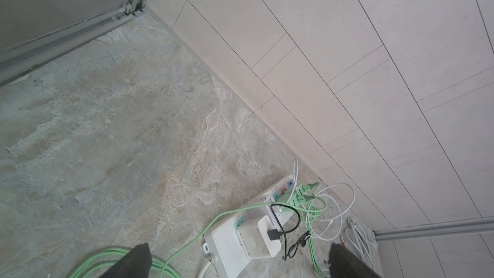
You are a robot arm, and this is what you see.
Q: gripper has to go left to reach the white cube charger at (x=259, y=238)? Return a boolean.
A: false
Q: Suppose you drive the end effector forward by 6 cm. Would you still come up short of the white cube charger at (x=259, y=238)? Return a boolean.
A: true
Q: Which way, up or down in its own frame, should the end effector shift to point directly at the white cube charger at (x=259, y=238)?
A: down
